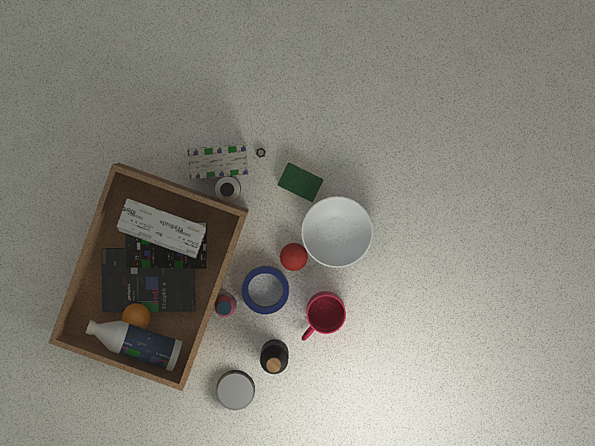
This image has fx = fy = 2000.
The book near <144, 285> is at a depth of 4.4m.
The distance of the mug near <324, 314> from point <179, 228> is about 0.4m.
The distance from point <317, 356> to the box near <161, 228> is 0.5m.
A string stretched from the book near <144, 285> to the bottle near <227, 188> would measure 0.3m.
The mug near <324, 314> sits 4.4m from the camera.
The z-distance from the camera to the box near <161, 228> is 4.2m.
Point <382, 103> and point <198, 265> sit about 0.5m from each other.
